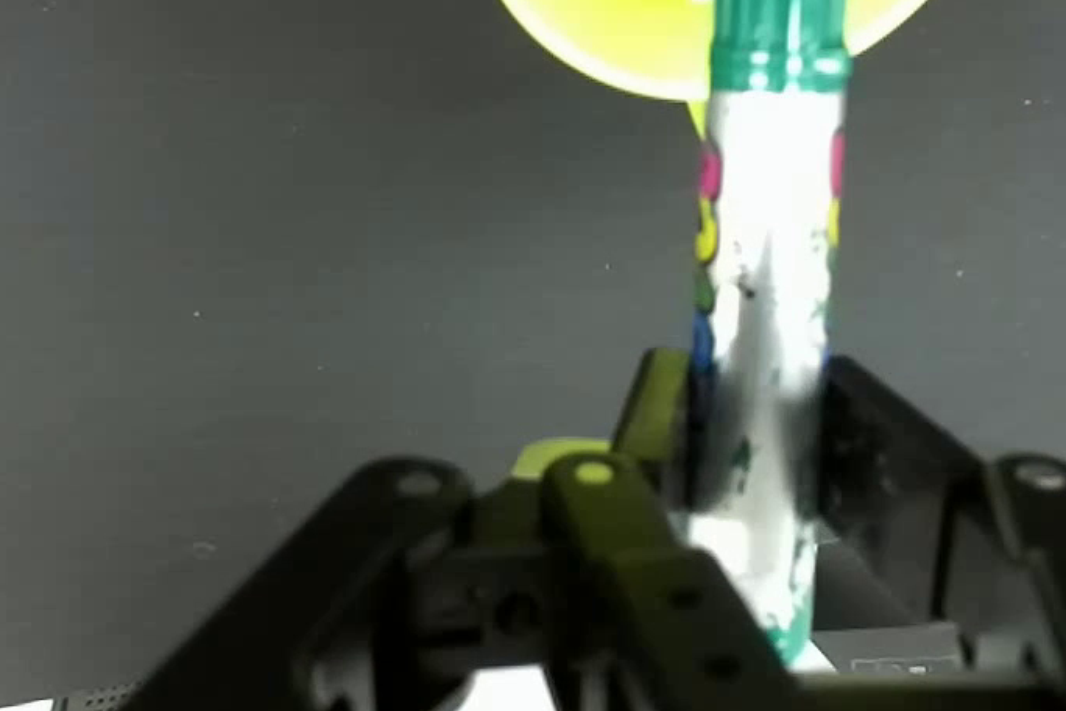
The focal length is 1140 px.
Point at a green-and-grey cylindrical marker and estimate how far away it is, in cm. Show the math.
Position in the image: (781, 56)
Edge pixels: (700, 219), (836, 229)
Size in pixels = sqrt((836 - 700)^2 + (229 - 219)^2) = 136 px
Physical size: about 1.9 cm
Distance from the camera = focal length * physical size / size in pixels = 1140 * 1.9 / 136 = 15.9 cm
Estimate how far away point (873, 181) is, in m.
0.345
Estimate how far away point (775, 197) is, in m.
0.157
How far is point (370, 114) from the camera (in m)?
0.309
